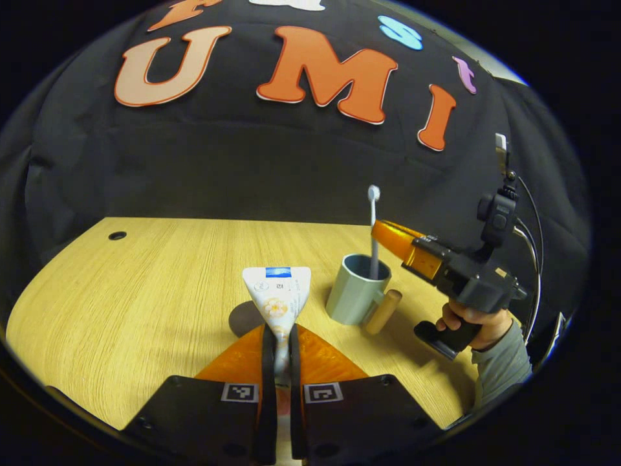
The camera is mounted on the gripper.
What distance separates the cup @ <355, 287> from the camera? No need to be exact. 26 centimeters
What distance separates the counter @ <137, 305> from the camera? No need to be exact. 21 centimeters
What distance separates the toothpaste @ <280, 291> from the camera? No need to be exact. 12 centimeters
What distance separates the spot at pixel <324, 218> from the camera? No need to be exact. 76 centimeters
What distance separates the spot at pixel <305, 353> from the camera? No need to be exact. 9 centimeters
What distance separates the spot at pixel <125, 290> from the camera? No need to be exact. 23 centimeters
